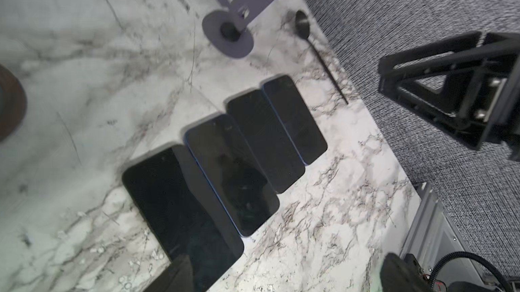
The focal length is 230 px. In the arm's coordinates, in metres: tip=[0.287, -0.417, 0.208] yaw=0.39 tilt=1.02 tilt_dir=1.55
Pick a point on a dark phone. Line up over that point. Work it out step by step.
Dark phone: pixel (167, 185)
Where the gripper would land: (182, 257)
Gap right in the image ≈ -0.030 m
Gap up in the image ≈ 0.067 m
Image right, in the arm's axes = (cos(yaw), sin(yaw)) = (cos(0.39), sin(0.39)) = (0.925, 0.380)
Image up, in the arm's axes = (-sin(yaw), cos(yaw)) = (-0.380, 0.925)
Move = gap right × image right + gap up × image up = -0.030 × (0.925, 0.380) + 0.067 × (-0.380, 0.925) = (-0.053, 0.051) m
New position = tip + move = (0.287, -0.417) + (-0.053, 0.051) = (0.234, -0.366) m
Distance to move = √((-0.053)² + 0.051²) = 0.074 m
Lined up before moving (within 0.02 m)? 0.074 ≥ 0.02, so no
